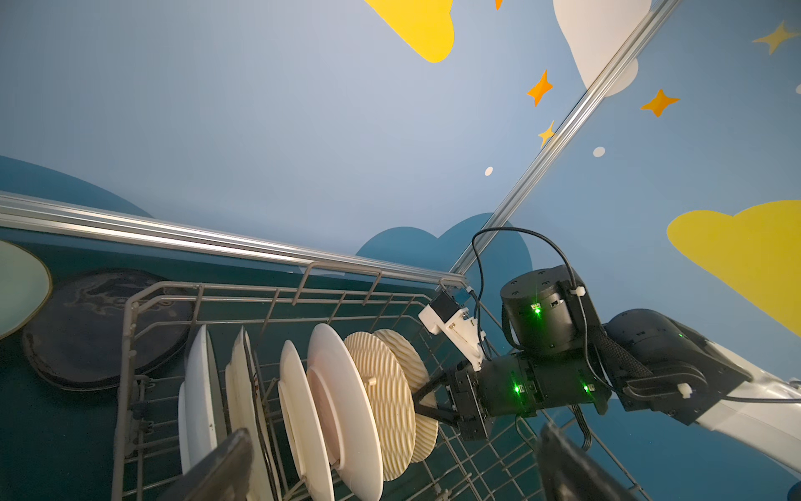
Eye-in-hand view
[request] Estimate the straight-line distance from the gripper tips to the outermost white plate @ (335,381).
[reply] 0.208m
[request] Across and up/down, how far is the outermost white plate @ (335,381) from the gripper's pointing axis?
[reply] left: 0.059m; down: 0.129m
